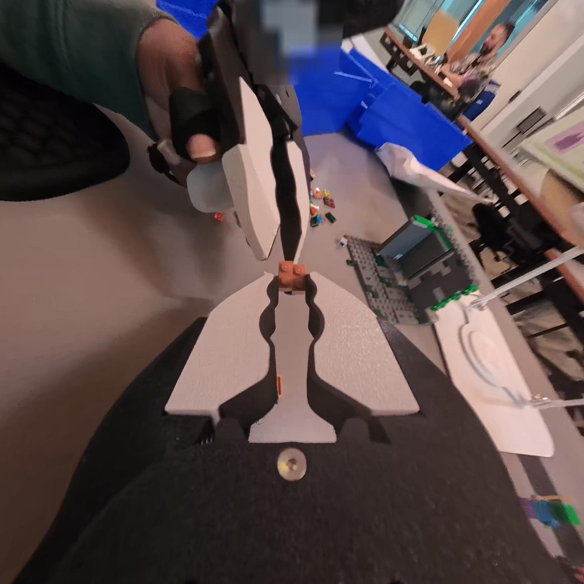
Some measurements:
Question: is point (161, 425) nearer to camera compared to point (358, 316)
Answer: yes

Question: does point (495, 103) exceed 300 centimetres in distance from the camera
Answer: yes

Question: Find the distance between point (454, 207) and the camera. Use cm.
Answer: 329

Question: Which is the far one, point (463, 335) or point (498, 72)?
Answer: point (498, 72)

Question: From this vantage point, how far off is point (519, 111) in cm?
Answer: 376

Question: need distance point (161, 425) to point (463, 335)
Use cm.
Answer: 37

